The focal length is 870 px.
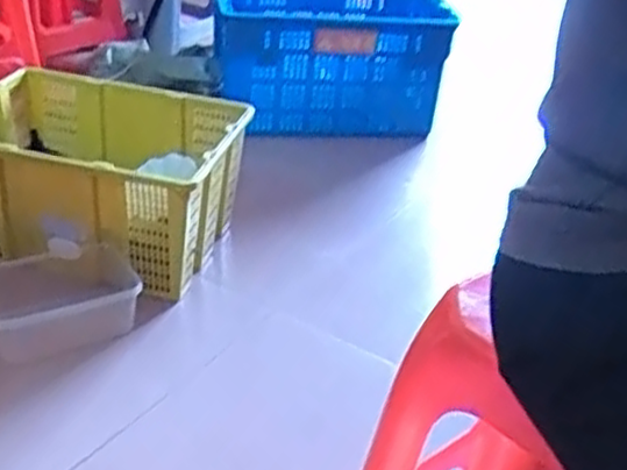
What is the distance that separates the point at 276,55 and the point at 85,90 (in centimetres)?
53.3

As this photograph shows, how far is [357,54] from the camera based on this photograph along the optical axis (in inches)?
86.05

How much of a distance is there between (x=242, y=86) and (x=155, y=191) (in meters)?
0.803

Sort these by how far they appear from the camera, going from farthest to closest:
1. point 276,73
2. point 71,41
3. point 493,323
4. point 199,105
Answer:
point 71,41, point 276,73, point 199,105, point 493,323

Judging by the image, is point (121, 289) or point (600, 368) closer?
point (600, 368)

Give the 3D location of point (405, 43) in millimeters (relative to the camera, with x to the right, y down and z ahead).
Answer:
(228, -474, 2145)

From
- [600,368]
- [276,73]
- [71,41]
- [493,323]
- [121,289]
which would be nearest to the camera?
[600,368]

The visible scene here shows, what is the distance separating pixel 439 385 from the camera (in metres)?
0.767

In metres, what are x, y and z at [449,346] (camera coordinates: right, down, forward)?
(0.119, 0.097, 0.756)

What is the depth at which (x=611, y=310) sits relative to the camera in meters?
0.548

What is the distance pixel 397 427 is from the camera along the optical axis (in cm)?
85.3

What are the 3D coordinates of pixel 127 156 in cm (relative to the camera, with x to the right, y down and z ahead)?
(-37.5, -15.8, 174.1)

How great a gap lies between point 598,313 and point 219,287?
1.169 meters

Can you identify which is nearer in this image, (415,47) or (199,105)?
(199,105)

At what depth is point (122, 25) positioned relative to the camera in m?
2.528

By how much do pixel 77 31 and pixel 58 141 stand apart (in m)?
0.946

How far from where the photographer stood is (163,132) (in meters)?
1.733

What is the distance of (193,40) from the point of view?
2378mm

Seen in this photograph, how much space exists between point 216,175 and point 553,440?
107.2 centimetres

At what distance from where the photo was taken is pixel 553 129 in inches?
24.39

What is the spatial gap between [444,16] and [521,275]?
156.8 centimetres

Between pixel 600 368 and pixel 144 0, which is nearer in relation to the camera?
pixel 600 368

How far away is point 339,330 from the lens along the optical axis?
1.490m
